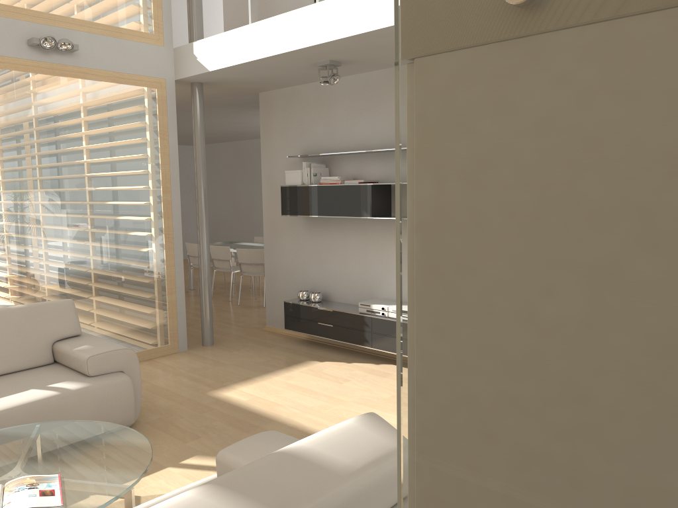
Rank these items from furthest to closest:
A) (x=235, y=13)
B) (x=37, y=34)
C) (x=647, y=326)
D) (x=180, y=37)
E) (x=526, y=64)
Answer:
1. (x=180, y=37)
2. (x=235, y=13)
3. (x=37, y=34)
4. (x=526, y=64)
5. (x=647, y=326)

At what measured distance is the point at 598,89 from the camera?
11.8 inches

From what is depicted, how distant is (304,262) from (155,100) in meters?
2.20

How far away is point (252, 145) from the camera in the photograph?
12.6 metres

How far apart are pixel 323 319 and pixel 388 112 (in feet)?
6.81

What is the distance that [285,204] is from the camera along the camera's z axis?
600 cm

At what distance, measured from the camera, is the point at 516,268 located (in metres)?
0.34

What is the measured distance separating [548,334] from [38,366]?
4.40 metres

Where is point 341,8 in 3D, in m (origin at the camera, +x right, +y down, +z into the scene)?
(0.02, -1.77, 4.22)

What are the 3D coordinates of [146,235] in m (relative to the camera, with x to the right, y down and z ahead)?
(-1.84, -0.17, 5.61)

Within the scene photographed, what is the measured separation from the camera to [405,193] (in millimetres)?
385

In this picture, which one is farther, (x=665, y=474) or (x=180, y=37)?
(x=180, y=37)

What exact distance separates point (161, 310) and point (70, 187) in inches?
57.4

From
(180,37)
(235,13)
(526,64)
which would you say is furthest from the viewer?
(180,37)

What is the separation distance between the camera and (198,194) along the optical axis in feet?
19.6

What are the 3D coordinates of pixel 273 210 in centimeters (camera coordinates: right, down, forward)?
(-73, -49, 658)

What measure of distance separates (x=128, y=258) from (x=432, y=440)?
18.0 feet

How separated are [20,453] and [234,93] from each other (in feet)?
15.3

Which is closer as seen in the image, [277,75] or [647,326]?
[647,326]

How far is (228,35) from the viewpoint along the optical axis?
5104mm

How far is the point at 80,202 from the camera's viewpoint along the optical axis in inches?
202

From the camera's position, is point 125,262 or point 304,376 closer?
point 304,376

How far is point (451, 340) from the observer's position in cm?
37
